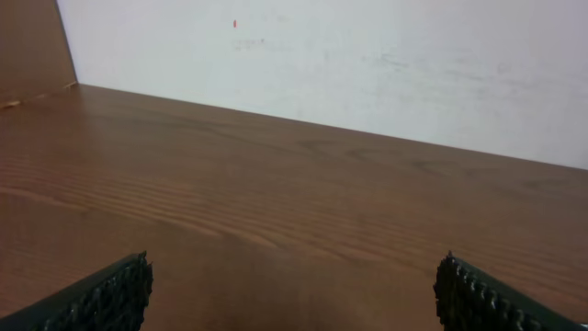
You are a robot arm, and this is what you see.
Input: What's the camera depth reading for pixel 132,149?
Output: Approx. 447mm.
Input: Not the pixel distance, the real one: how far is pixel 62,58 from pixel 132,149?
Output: Approx. 324mm.
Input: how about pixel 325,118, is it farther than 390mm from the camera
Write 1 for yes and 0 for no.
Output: 1
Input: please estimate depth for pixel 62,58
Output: Approx. 589mm.
